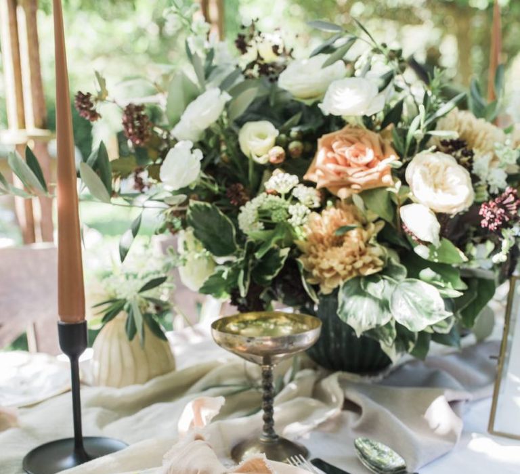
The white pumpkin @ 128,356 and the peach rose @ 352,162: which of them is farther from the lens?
white pumpkin
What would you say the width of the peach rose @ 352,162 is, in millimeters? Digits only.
92
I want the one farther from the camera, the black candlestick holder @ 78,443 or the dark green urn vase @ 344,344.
dark green urn vase
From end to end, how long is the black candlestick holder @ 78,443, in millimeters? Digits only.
137
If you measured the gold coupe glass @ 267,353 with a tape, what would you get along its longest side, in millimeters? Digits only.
137
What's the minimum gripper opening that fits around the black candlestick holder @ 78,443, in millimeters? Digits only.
88
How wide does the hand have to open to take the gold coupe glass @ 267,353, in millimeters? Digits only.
90
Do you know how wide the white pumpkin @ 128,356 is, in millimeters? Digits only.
93
